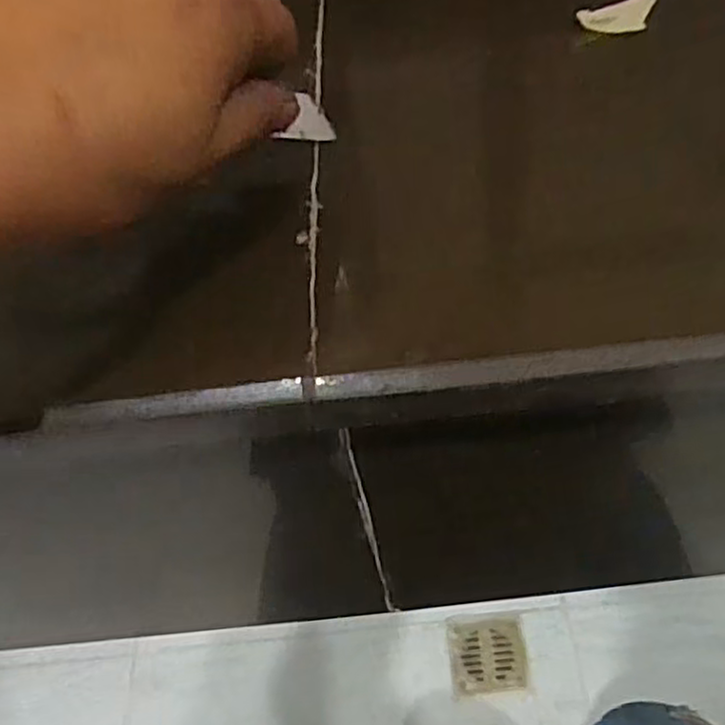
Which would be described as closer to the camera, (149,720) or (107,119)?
(107,119)

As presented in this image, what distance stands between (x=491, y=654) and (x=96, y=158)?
907 mm

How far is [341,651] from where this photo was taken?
3.227 feet

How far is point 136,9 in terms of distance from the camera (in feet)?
0.663

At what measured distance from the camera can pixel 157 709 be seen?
0.965 metres

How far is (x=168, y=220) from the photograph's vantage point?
0.971 ft

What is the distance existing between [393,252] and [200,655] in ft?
2.143

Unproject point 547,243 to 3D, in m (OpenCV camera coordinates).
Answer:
(0.161, -0.101, 0.618)

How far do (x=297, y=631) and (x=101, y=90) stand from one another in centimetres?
93.6

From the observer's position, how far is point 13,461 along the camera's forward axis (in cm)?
45.1

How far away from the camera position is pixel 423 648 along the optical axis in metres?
0.968

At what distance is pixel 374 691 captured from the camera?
945 mm

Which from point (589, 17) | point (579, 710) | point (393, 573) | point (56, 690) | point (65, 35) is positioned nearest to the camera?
point (65, 35)

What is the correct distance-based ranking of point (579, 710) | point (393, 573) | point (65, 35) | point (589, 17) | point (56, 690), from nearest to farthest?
1. point (65, 35)
2. point (589, 17)
3. point (393, 573)
4. point (579, 710)
5. point (56, 690)

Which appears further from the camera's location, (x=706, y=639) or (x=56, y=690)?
(x=56, y=690)

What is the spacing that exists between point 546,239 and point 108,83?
48.0cm

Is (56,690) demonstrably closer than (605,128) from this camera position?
No

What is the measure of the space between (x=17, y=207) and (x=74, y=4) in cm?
5.4

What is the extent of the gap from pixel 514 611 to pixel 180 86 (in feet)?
3.002

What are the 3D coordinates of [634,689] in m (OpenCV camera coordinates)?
(0.362, 0.433, 0.889)

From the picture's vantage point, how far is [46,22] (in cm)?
18.8

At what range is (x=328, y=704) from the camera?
938mm

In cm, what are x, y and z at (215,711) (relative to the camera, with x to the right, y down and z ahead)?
(-19.5, 46.8, 94.6)
